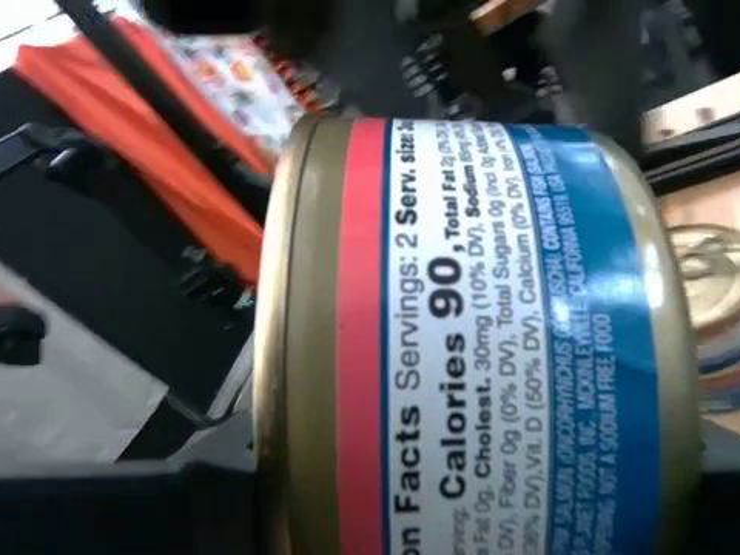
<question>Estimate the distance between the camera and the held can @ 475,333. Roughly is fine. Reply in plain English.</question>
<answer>Around 62 millimeters.</answer>
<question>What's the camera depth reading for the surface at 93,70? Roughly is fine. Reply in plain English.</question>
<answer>1999 millimeters.</answer>
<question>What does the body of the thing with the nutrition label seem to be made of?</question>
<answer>It seems to be made of gold-colored metal.</answer>
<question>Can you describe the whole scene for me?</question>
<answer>A gold-colored food can with a blue, white and pink label fills the middle of the view, turned so its text runs sideways. Behind it is a cluttered, blurry area with dark equipment, orange material and a patterned cloth. Part of another gold-colored can shows at the right edge.</answer>
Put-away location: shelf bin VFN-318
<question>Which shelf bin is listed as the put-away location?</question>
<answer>VFN-318</answer>
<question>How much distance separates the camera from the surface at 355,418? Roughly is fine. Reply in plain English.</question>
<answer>60 millimeters, roughly.</answer>
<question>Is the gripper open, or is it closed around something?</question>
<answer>Closed around a can</answer>
